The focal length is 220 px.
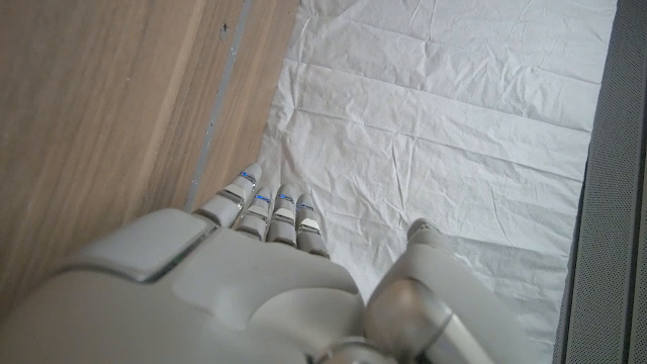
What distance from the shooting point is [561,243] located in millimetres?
579

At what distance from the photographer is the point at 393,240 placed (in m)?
0.520

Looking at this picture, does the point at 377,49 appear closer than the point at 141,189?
No

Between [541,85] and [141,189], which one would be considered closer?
[141,189]

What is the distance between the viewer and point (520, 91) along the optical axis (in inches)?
22.85

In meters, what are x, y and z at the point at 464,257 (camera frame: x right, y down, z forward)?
(0.353, 0.157, 0.544)

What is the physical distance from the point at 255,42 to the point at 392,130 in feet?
1.162

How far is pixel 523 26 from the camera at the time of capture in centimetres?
58.4

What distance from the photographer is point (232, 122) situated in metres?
0.306

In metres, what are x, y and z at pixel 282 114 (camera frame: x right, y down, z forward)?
(-0.085, -0.155, 0.517)

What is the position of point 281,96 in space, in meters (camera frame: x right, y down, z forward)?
(-0.088, -0.195, 0.521)

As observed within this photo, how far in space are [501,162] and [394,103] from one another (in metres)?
0.307

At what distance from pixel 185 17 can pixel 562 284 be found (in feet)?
2.957

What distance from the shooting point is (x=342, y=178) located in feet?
1.690

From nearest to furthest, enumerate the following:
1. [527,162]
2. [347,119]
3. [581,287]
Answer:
[347,119] → [527,162] → [581,287]

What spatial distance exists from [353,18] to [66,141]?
0.610 metres

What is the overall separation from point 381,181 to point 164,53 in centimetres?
45.7

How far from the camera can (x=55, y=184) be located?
0.345ft

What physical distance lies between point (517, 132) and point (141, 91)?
76.2 centimetres

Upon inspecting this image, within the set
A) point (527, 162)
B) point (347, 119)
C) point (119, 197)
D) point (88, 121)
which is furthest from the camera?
point (527, 162)

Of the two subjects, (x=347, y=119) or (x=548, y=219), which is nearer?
(x=347, y=119)

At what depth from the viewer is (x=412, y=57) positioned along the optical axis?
1.831 ft

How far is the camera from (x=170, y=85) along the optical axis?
0.165 meters
